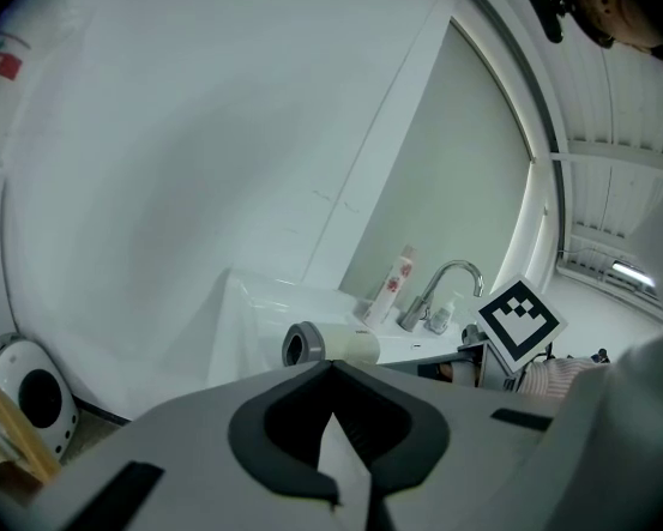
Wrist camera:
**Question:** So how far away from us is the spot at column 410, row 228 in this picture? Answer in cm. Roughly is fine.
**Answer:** Close to 66cm.

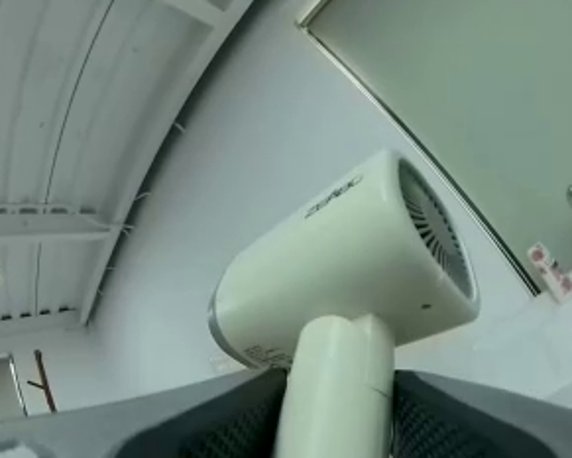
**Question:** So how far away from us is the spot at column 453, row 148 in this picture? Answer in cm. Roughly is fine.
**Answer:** Close to 99cm.

